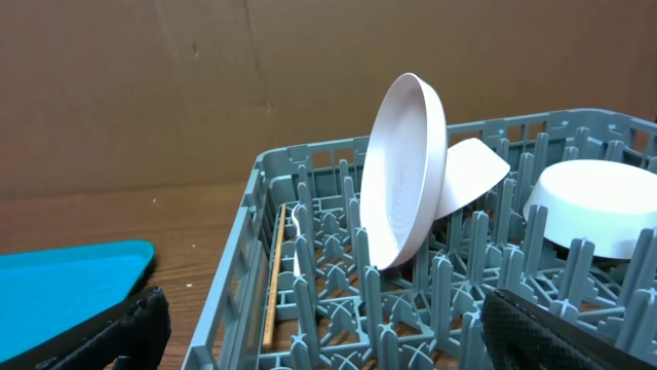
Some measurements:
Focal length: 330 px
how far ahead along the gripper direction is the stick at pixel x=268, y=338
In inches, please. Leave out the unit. 4.8
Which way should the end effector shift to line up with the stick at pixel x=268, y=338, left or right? left
